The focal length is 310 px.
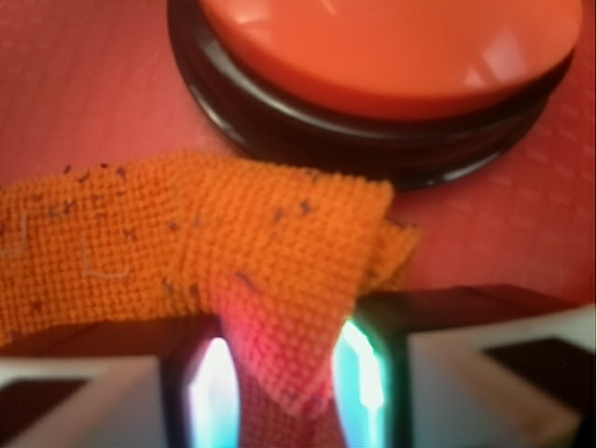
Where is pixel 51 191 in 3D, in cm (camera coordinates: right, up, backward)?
(-5.4, 0.9, -6.8)

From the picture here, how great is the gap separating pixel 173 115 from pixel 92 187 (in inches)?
0.97

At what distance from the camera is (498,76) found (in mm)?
40

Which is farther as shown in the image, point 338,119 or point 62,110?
point 62,110

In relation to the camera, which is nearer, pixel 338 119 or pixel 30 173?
pixel 338 119

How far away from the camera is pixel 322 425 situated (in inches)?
2.38

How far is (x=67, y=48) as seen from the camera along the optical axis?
0.241 feet

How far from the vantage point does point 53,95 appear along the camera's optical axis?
7.2cm

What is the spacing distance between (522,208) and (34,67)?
12.5 cm

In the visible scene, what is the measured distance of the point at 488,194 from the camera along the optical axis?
0.066m

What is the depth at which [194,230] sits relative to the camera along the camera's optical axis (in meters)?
0.060

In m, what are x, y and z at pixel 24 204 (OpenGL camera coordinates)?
(-0.061, 0.006, -0.068)

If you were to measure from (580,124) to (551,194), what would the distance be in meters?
0.021

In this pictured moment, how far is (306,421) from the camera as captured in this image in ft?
0.198

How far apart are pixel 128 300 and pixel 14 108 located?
0.059m

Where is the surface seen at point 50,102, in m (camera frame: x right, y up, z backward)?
(-0.058, 0.032, -0.072)

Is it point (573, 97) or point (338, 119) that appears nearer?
point (338, 119)

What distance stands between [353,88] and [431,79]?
0.035 ft

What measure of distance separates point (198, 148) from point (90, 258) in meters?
0.034

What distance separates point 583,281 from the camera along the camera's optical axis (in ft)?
0.208

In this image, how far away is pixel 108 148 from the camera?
2.75 inches
